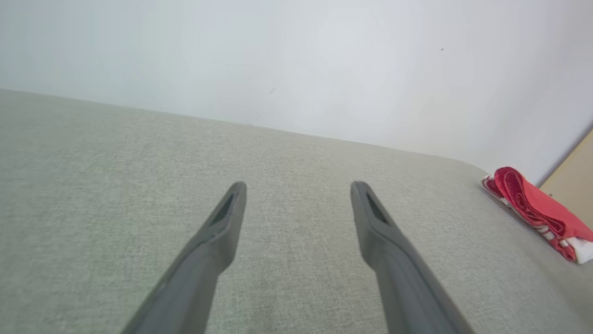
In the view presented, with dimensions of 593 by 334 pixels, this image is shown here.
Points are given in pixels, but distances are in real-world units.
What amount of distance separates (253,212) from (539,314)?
0.882 ft

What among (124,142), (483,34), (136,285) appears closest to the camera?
(136,285)

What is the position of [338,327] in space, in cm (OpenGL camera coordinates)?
(2.4, -9.5, -15.5)

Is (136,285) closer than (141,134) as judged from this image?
Yes

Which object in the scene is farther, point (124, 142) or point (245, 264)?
point (124, 142)

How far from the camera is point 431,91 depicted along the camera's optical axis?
21.55 inches

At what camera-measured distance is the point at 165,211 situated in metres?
0.179

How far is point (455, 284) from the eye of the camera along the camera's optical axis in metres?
0.218

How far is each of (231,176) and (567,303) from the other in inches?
14.15

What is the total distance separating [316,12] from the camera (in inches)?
17.23

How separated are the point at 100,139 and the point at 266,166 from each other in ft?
0.495

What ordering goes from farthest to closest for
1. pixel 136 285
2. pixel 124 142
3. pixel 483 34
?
pixel 483 34 → pixel 124 142 → pixel 136 285

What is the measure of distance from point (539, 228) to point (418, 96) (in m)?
0.313

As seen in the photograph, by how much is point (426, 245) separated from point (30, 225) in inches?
11.62

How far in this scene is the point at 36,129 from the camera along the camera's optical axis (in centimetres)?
21.2

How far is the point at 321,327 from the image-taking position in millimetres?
152

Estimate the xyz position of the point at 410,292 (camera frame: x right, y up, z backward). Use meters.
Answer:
(0.030, -0.033, -0.070)

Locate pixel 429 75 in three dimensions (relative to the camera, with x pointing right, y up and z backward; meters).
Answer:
(0.269, 0.185, -0.528)

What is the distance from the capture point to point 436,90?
54.8 centimetres

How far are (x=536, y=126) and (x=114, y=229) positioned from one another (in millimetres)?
874

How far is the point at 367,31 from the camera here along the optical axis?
0.467m

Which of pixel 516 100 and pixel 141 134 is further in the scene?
pixel 516 100

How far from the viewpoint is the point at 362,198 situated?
0.100 m
